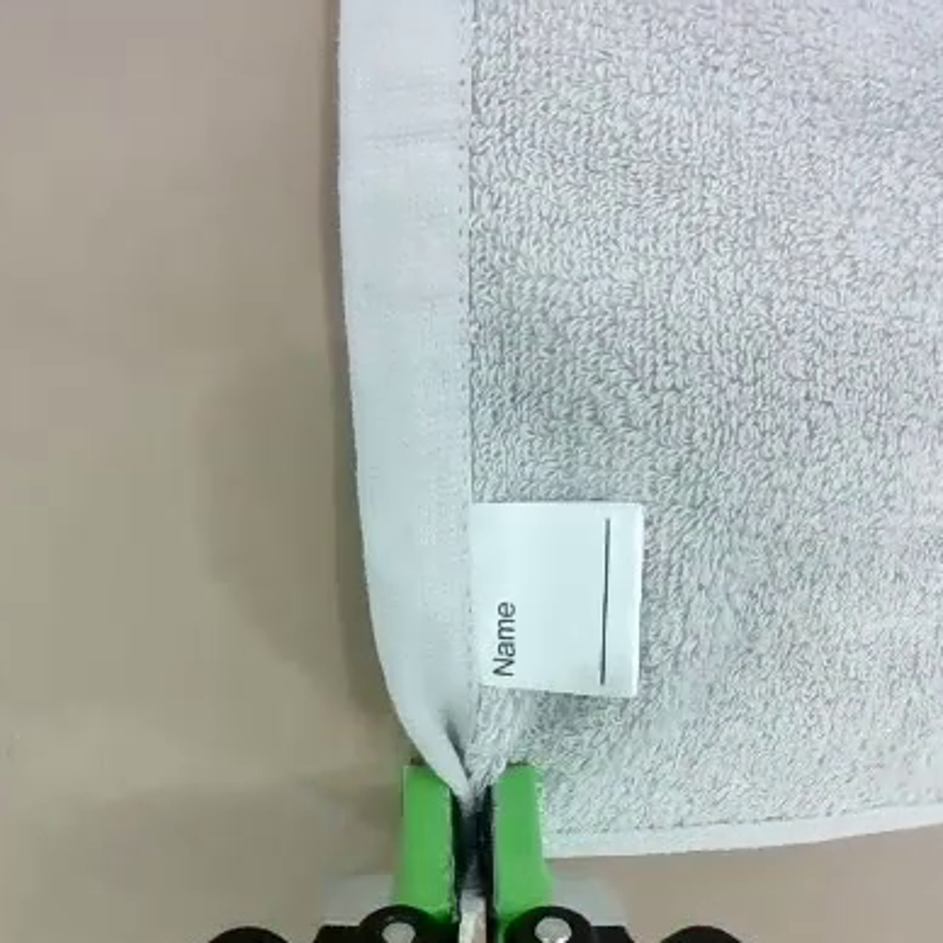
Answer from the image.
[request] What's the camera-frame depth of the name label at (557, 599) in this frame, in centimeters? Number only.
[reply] 14.2
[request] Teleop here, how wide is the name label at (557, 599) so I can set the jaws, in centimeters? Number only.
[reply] 2.8
